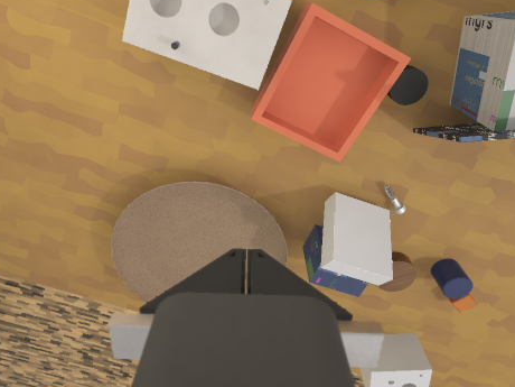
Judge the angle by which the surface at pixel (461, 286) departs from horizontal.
About 0 deg
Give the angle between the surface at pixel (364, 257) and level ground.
About 62 deg
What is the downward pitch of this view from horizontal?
About 59 deg
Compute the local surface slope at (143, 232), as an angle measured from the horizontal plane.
About 1 deg
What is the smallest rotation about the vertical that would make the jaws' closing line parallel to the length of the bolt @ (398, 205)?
About 55 deg
